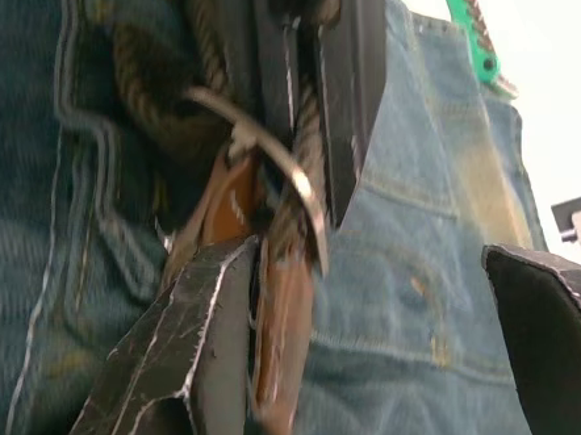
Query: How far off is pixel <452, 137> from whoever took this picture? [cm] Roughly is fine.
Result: 33 cm
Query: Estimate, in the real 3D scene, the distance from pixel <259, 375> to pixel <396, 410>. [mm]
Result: 88 mm
